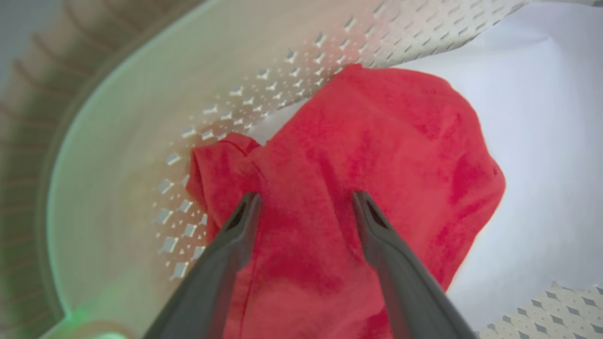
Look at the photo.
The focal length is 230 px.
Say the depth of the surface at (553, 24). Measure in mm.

125

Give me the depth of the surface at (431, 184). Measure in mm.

137

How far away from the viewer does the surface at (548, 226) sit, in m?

0.160

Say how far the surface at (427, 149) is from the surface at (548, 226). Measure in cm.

12.2

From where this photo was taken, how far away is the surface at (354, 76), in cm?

13.3

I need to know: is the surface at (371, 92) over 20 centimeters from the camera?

nope

